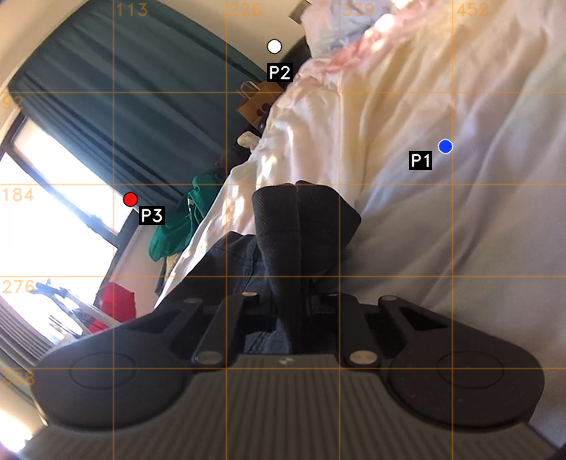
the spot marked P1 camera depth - 14.0 centimetres
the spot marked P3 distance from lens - 133.0 centimetres
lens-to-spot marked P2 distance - 144.1 centimetres
